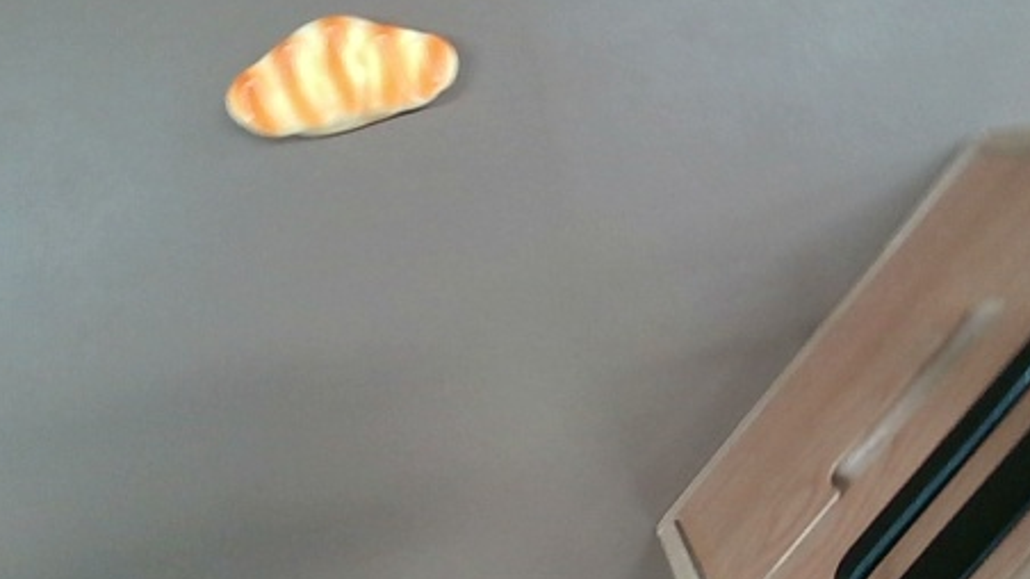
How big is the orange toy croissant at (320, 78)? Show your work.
Real span ≈ 13.5 cm
Edge pixels: (229, 108), (444, 39)
Span in the image = √((444 - 229)² + (108 - 39)²) = 226 px
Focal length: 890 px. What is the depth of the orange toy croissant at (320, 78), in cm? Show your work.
Distance = focal length × real span / span in the image = 890 × 13.5 / 226 = 53.2 cm
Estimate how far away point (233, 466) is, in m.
0.589
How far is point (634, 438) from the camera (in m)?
0.596
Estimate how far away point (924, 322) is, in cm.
47.0
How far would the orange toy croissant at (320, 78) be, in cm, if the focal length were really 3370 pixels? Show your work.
Distance = focal length × real span / span in the image = 3370 × 13.5 / 226 = 201.3 cm
